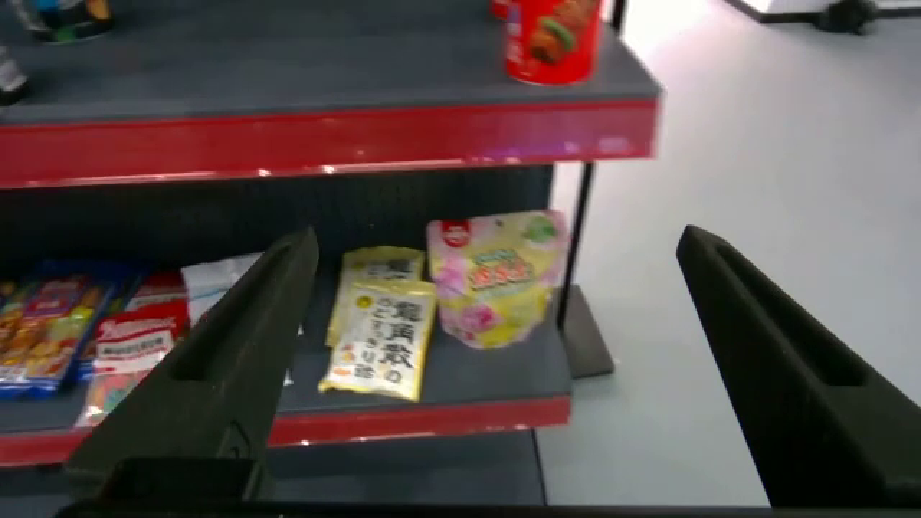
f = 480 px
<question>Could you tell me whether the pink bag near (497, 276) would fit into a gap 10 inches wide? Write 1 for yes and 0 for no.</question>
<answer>1</answer>
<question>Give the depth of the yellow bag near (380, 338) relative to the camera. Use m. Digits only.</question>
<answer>0.682</answer>
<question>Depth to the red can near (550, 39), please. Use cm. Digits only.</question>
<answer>31.7</answer>
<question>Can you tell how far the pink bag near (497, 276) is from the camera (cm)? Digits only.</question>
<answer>62.3</answer>
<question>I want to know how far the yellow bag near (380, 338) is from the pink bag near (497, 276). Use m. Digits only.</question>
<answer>0.194</answer>
